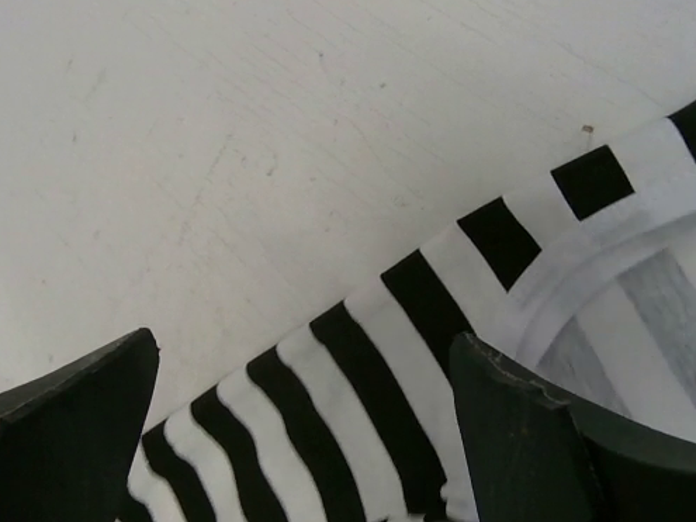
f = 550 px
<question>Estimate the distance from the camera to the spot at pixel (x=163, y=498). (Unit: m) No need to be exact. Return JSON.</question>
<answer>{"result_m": 0.28}</answer>
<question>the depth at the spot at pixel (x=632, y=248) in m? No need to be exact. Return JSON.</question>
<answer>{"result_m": 0.21}</answer>
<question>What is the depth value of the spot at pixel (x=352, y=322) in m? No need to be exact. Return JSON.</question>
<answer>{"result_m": 0.25}</answer>
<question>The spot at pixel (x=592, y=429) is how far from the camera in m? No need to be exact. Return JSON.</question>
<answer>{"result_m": 0.08}</answer>
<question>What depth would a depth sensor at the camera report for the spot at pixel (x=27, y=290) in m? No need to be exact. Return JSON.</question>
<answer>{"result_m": 0.34}</answer>
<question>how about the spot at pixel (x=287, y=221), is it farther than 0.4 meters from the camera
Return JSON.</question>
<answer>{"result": false}</answer>
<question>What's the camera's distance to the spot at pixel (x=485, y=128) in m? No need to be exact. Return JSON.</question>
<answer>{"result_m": 0.24}</answer>
